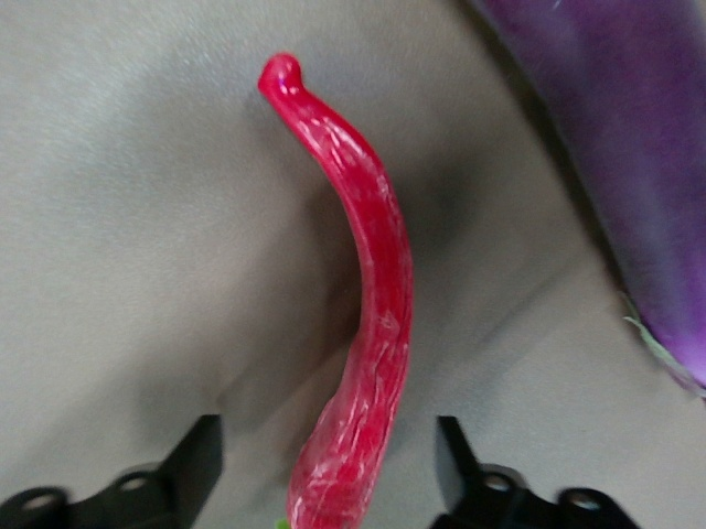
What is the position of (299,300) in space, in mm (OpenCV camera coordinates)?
(-19, 10, 144)

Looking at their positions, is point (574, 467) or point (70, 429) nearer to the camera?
point (70, 429)

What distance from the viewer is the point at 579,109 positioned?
121 millimetres

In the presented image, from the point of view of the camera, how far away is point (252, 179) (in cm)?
12.9

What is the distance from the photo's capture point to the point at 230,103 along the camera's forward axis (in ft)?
0.395

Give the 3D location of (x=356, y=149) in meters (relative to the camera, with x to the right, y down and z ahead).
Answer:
(0.000, -0.033, 0.119)

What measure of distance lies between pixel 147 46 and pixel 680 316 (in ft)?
0.624

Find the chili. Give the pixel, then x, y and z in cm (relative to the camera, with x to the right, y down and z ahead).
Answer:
[384, 331], at (0.8, 1.9, 12.8)

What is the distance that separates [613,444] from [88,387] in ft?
0.726

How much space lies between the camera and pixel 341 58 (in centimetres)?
12.2

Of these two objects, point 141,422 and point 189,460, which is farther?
point 141,422

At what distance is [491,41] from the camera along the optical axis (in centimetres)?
12.8

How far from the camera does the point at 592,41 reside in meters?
0.107

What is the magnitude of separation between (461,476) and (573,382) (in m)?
0.092

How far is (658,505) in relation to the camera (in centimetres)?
22.0

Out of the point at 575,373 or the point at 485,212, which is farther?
the point at 575,373

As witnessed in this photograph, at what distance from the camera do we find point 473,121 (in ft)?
0.445

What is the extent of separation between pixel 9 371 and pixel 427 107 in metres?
0.155
